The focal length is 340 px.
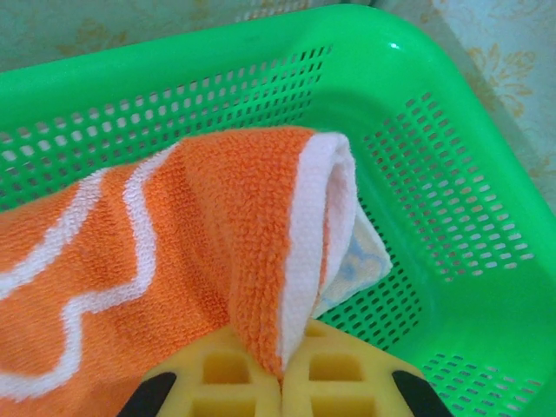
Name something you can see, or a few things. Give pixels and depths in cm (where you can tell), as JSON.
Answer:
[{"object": "pale towel", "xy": [360, 261], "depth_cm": 23.5}, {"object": "green basket", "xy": [434, 131], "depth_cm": 23.3}, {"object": "folded orange towel", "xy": [217, 234]}]

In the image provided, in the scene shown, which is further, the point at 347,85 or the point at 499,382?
the point at 347,85

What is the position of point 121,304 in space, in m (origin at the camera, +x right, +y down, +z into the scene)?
(-0.058, 0.036, 0.122)

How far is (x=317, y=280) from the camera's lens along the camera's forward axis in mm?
72

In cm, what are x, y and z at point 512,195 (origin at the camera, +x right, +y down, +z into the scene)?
(14.2, -0.6, 20.7)

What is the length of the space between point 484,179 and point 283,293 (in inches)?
7.83

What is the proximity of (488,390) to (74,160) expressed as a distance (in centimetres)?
26.4

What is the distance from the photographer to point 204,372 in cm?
6.6

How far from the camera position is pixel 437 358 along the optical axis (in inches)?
9.47

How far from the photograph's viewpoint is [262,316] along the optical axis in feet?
0.23

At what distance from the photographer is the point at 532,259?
0.686ft

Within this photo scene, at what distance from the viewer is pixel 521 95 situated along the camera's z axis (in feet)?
0.75

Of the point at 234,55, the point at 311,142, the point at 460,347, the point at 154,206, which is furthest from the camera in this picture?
the point at 460,347

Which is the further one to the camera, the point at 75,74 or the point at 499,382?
the point at 499,382

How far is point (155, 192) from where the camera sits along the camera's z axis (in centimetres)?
11.8

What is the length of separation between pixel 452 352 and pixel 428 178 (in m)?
0.12

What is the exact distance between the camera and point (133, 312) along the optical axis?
0.12 meters

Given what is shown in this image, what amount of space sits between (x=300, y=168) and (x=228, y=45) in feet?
0.43
